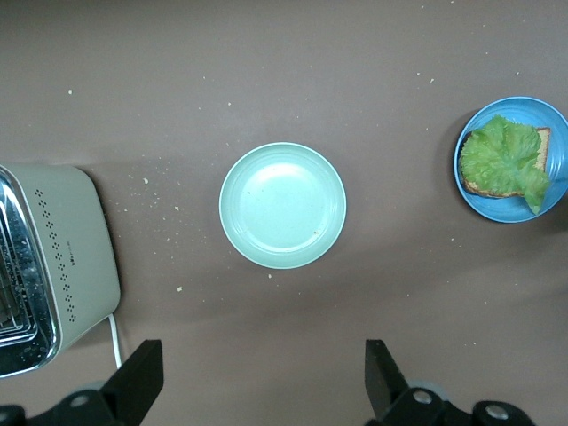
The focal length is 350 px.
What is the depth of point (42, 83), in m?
0.53
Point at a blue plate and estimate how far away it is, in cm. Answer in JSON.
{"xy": [500, 208], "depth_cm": 56.2}
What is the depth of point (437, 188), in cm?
56.8
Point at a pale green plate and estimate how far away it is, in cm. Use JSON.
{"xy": [284, 205], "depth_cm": 55.6}
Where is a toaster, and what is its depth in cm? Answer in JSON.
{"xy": [72, 258], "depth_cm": 43.8}
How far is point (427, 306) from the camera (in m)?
0.59
